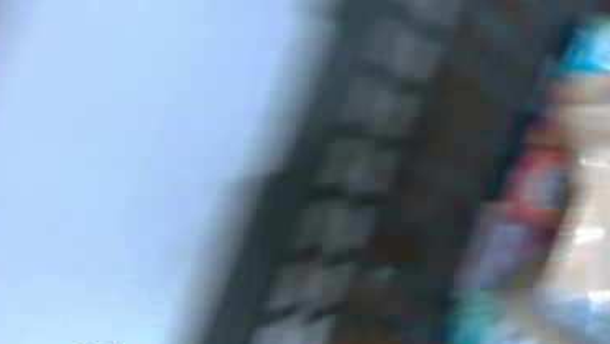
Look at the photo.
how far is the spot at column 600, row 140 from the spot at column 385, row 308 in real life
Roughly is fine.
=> Around 0.18 meters.
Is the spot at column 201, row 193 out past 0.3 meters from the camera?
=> Yes.
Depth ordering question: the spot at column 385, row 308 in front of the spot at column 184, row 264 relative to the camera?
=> Yes.
